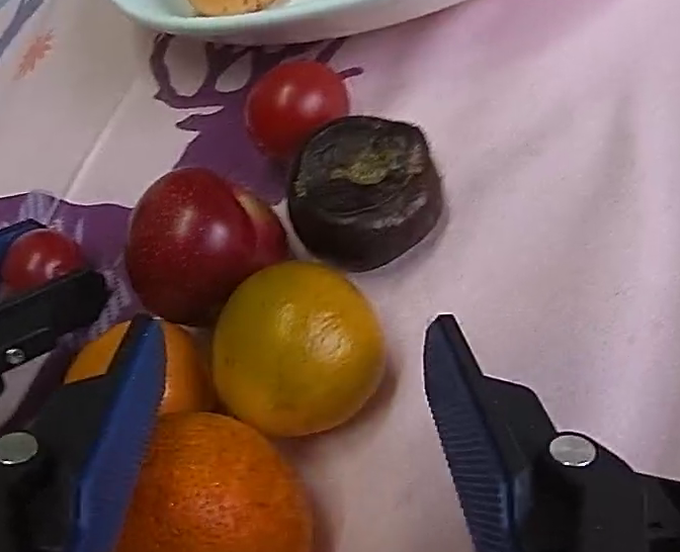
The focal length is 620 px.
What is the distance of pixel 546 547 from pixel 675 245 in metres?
0.09

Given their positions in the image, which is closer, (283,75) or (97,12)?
(283,75)

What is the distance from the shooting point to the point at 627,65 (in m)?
0.15

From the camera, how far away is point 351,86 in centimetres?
19.1

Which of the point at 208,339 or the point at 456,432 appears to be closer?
the point at 456,432

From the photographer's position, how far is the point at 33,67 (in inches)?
11.58

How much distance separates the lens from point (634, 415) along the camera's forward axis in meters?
0.12

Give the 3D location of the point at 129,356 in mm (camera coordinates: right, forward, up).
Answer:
(-36, 102, -15)

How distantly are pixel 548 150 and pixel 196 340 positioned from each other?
102 millimetres

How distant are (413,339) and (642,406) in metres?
0.06

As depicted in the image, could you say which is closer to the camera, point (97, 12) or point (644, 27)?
point (644, 27)

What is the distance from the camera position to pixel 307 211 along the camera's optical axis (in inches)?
5.92

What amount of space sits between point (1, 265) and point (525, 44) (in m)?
0.19

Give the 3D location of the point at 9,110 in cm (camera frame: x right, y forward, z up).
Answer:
(-17.2, 28.3, 8.1)

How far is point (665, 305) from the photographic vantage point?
0.403ft

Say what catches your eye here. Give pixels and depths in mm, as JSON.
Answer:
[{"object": "yellow-orange fruit", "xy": [299, 347], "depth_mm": 124}, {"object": "large orange", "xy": [205, 514], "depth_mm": 105}]

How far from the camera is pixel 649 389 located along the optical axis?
117mm

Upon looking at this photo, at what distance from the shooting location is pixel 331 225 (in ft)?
0.48
